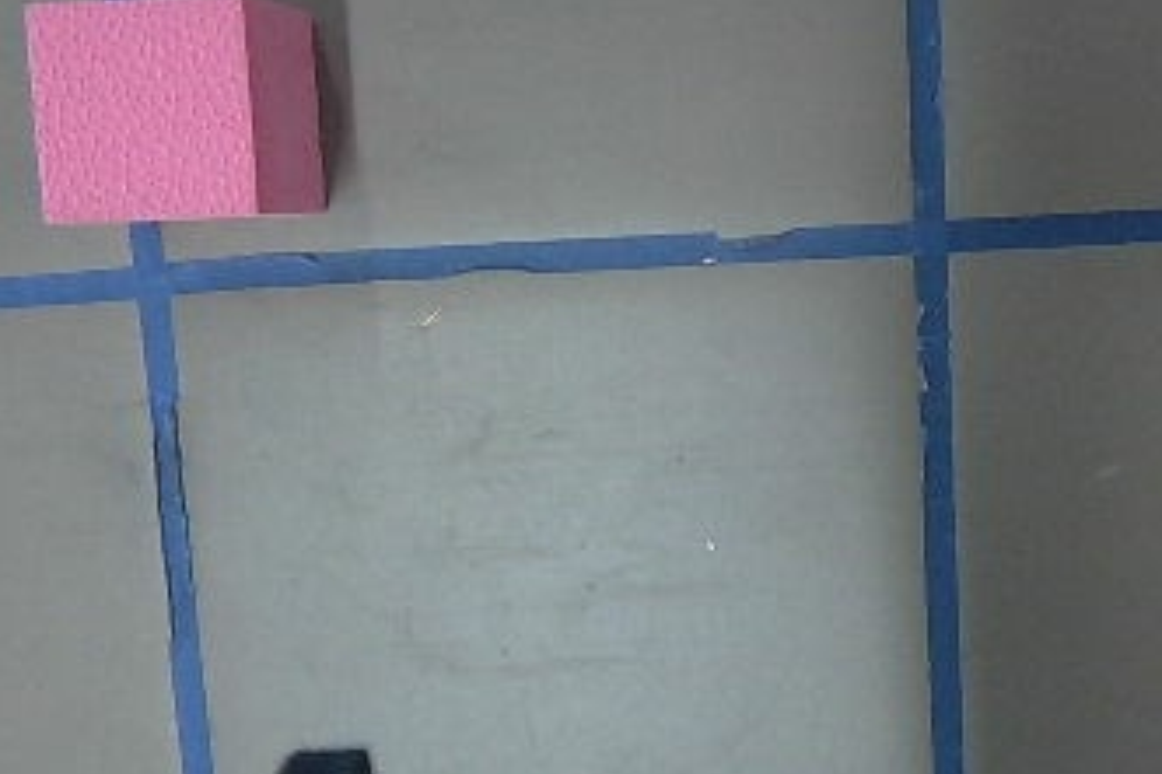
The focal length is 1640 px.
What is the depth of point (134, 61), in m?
0.44
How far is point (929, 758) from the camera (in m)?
0.51
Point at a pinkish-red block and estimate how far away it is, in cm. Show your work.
Position in the image: (173, 99)
Opposite edges: (38, 115), (317, 100)
Apparent size = sqrt((317 - 38)^2 + (115 - 100)^2) = 279 px
Physical size ≈ 7.7 cm
Distance from the camera = focal length * physical size / apparent size = 1640 * 7.7 / 279 = 45.3 cm
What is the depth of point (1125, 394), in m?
0.49
